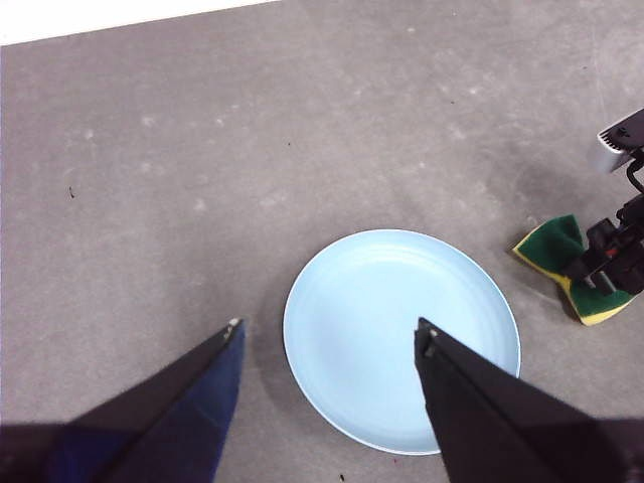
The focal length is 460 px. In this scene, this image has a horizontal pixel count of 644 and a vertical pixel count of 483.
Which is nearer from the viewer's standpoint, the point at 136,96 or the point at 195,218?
the point at 195,218

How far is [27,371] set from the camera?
0.374 metres

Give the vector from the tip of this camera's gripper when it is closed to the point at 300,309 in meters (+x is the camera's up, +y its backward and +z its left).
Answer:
(-0.033, -0.276, 0.026)

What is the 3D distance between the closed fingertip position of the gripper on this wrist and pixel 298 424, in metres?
0.263

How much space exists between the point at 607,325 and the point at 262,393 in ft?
1.072

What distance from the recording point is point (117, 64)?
1.953ft

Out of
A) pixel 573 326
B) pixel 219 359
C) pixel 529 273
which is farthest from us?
pixel 529 273

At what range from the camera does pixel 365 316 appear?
1.370 ft

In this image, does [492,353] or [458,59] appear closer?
[492,353]

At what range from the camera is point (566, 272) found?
431 mm

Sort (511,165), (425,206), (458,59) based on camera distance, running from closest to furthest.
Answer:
(425,206)
(511,165)
(458,59)

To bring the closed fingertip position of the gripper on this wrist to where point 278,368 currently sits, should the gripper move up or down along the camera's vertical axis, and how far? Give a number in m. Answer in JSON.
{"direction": "down", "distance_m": 0.081}

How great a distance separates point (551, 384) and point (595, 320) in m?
0.078

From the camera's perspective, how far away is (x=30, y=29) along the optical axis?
1.943 ft

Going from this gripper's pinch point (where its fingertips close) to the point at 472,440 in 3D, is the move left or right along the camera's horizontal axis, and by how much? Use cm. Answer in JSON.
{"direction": "right", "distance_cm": 2.9}

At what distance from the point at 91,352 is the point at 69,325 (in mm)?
34

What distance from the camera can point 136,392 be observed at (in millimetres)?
89

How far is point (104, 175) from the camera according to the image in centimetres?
49.4

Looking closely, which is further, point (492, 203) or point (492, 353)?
point (492, 203)

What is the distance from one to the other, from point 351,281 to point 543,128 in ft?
1.134

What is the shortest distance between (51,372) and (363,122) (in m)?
0.420

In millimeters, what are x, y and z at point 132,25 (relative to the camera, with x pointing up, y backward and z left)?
(304, -644, 277)

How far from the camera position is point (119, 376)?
0.377m

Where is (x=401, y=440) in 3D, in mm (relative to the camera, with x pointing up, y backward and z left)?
(-153, -355, -56)

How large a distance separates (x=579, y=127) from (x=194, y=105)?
48.8 cm

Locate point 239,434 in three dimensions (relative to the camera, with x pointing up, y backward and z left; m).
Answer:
(-0.150, -0.359, 0.070)

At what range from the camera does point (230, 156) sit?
523 millimetres
